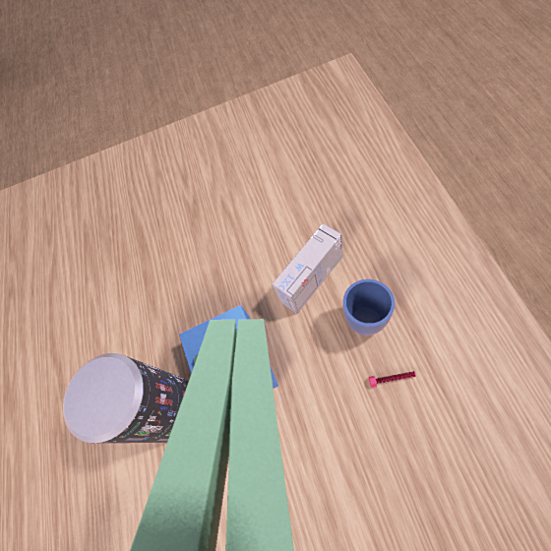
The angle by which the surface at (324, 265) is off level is 89°.
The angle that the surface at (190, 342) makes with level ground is 0°.
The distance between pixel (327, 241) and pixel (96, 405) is 24.9 centimeters.
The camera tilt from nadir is 26°.
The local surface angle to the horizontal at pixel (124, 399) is 0°.
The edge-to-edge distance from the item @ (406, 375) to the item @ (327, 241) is 9.8 centimeters.
